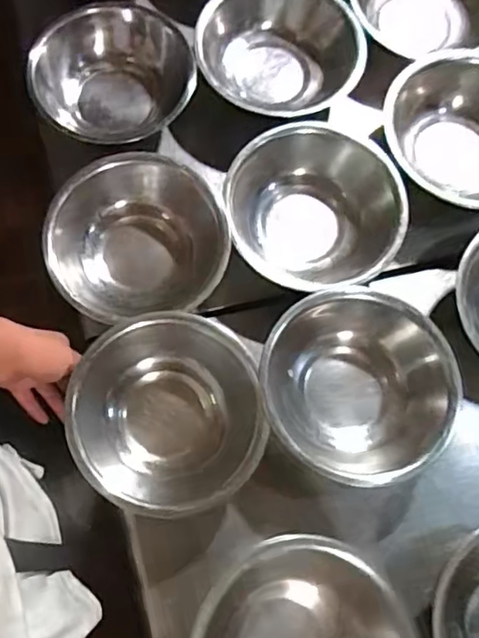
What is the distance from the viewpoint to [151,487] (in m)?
0.566

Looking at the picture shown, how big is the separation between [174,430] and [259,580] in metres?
0.169

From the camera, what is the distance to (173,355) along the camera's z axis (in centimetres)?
61.9

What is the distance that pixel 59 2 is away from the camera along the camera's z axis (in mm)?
780

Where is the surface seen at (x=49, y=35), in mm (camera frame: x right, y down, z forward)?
(-227, -333, 692)

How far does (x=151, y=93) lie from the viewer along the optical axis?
0.761 meters

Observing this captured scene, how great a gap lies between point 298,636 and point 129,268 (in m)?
0.437

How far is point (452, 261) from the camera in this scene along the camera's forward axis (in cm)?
74.1

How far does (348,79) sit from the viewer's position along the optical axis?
2.429 ft

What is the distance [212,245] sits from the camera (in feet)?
2.104

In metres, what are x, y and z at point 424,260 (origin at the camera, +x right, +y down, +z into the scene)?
(0.209, -0.066, 0.744)

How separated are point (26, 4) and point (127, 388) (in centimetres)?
54.9

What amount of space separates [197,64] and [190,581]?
575 millimetres

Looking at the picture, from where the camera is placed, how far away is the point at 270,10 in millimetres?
778

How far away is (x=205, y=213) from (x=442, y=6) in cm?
46.4

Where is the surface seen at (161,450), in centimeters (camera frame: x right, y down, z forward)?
(-8.4, 13.8, 60.9)

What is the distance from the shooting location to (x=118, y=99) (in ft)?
2.465

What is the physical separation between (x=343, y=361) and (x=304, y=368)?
5.0 cm
